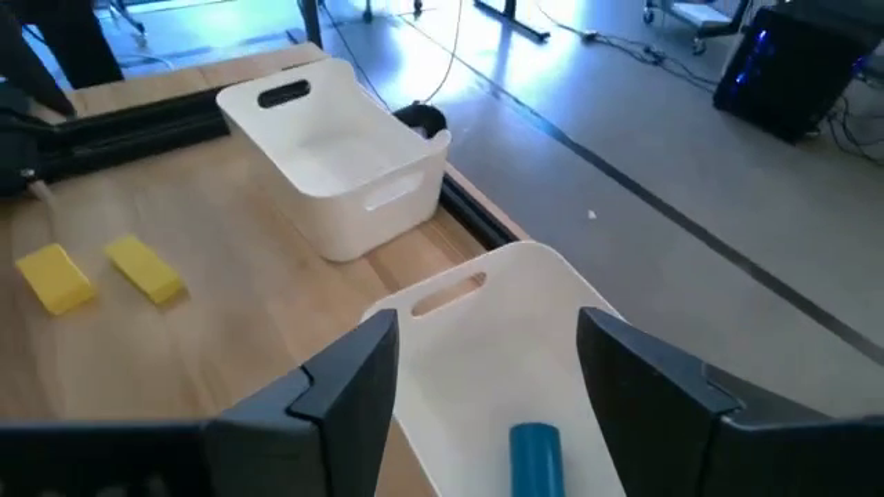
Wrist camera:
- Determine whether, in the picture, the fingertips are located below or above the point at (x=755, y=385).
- Above.
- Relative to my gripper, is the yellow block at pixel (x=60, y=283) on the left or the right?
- Left.
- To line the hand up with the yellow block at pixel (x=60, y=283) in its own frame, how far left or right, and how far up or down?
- Left: 30.8 centimetres / down: 8.7 centimetres.
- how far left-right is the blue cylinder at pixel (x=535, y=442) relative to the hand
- Right: 3.9 centimetres.
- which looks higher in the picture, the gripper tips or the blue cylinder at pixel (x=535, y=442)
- The gripper tips.
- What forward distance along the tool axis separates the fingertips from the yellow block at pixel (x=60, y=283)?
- 20.9 centimetres.
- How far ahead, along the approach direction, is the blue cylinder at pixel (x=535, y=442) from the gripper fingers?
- 11.2 centimetres.
